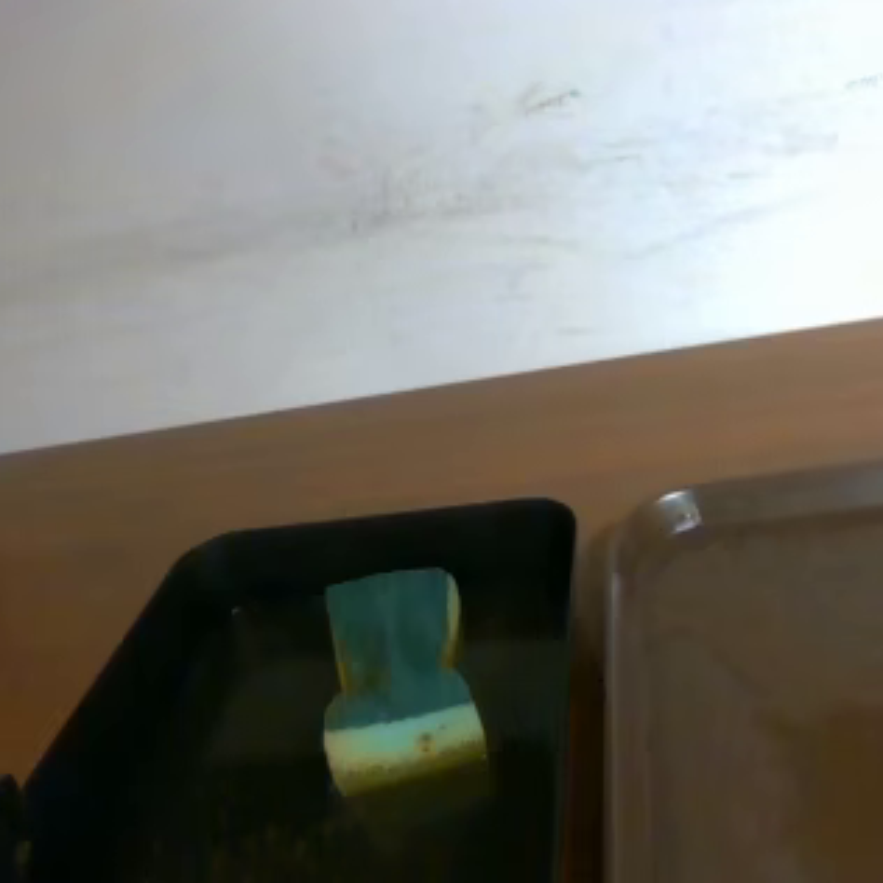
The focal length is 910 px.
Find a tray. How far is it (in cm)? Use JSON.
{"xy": [258, 831], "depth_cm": 32.1}
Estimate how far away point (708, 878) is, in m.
0.269
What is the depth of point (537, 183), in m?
0.567
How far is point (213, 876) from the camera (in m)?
0.308
